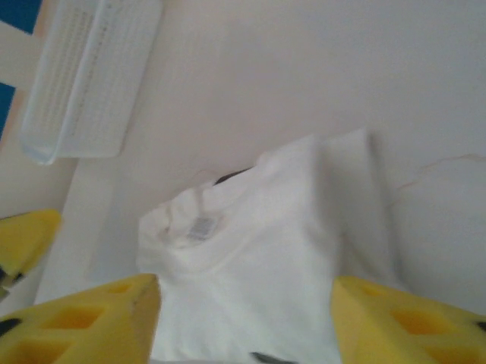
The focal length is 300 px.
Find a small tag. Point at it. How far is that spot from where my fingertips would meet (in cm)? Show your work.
Where the fingertips would meet: at (245, 288), depth ≈ 9.4 cm
Small tag: at (203, 227), depth ≈ 25.5 cm
Ahead = object depth - fingertip depth = 25.5 - 9.4 = 16.1 cm
Right of the fingertips ≈ -3.4 cm
Down from the fingertips ≈ 0.6 cm
Total distance = √(ahead² + right² + down²) = √(16.1² + (-3.4)² + 0.6²) = 16.5 cm
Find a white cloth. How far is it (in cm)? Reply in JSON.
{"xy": [247, 290], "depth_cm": 19.1}
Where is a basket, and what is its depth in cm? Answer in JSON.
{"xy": [100, 39], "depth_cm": 41.4}
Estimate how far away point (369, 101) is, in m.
0.23
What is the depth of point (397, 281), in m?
0.20
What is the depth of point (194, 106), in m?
0.39
